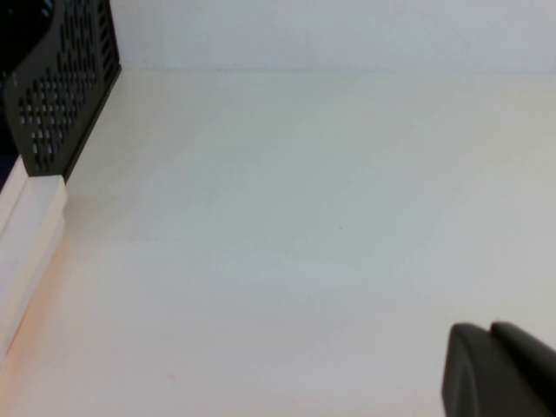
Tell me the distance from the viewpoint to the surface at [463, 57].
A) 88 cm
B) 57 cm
B
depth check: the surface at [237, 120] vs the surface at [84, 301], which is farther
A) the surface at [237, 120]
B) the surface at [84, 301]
A
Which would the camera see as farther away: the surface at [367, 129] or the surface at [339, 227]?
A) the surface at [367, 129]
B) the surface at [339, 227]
A
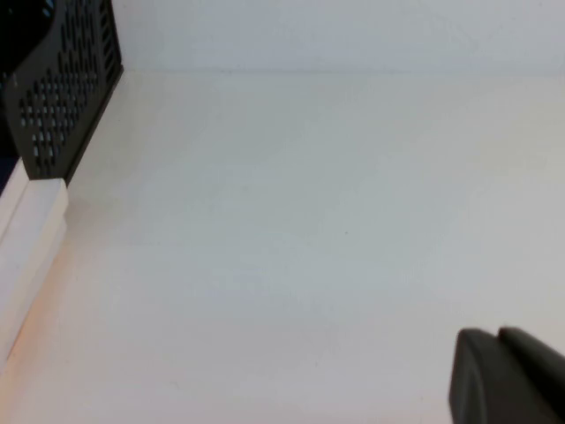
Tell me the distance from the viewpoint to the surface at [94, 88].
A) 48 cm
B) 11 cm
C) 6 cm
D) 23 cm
A
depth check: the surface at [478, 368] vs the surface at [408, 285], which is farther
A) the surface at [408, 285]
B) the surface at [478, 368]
A
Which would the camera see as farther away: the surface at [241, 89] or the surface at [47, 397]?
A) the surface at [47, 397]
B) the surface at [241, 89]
B
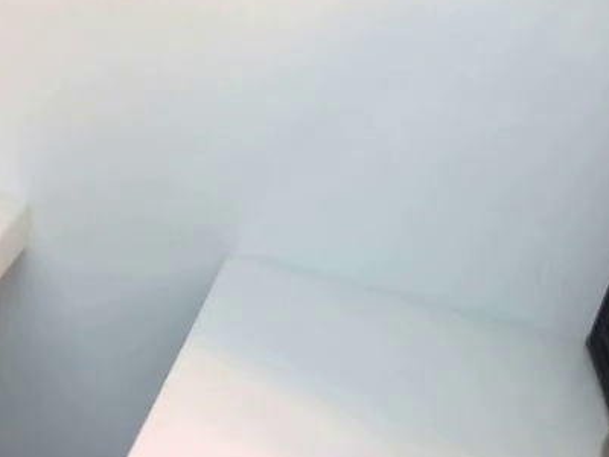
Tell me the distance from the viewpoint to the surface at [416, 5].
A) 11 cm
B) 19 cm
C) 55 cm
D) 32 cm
C
